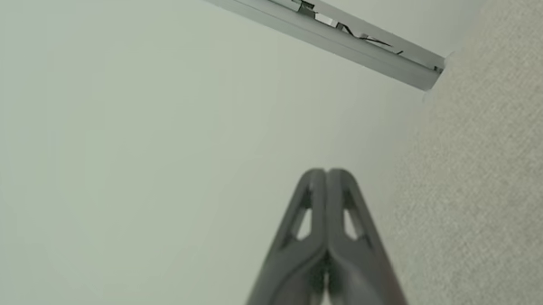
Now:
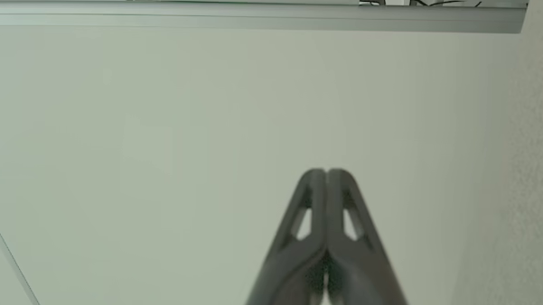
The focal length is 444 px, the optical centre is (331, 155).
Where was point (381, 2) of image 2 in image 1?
[313, 15]
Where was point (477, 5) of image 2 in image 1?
[399, 53]
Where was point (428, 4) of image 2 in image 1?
[355, 35]
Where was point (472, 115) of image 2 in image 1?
[364, 148]
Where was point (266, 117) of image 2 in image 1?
[168, 84]
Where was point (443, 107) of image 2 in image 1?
[341, 133]
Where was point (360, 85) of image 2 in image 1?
[272, 85]
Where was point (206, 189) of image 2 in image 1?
[75, 136]
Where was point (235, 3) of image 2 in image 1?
out of view
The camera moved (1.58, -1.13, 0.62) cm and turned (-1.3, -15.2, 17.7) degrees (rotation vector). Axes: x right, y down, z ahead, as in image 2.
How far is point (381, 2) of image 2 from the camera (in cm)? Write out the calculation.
In image 1: (313, 15)
Lens distortion: small
Without the rotation = (313, 15) rotated by (1.3, 15.2, -17.7) degrees = (386, -4)
Disparity in y = -4 − 2 = -6 px, too small to triangulate
Depth by eye ≈ 65.8 cm
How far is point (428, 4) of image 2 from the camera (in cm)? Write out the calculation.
In image 1: (355, 35)
Lens distortion: small
Without the rotation = (355, 35) rotated by (1.3, 15.2, -17.7) degrees = (434, -1)
Disparity in x = 434 − 428 = 6 px, too small to triangulate
Depth by eye ≈ 65.0 cm
